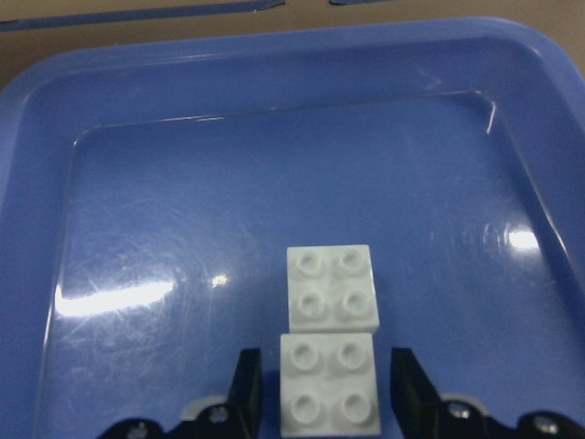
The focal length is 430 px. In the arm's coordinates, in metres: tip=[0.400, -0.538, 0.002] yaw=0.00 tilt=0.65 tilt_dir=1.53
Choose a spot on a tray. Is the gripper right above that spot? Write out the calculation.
Tray: at (165, 168)
Going straight down, the gripper lands at: (325, 372)
Error right in the image ~ -0.073 m
Error up in the image ~ 0.096 m
Image right, in the arm's axes = (cos(yaw), sin(yaw)) = (cos(0.00), sin(0.00)) = (1.000, 0.000)
Image up, in the arm's axes = (-sin(yaw), cos(yaw)) = (0.000, 1.000)
Move = error right * image right + error up * image up = -0.073 * (1.000, 0.000) + 0.096 * (0.000, 1.000) = (-0.073, 0.096) m
New position = tip + move = (0.400, -0.538) + (-0.073, 0.096) = (0.327, -0.442) m
Distance to move = sqrt((-0.073)**2 + 0.096**2) = 0.121 m
Lined up (within 0.02 m)? 0.121 >= 0.02, so no
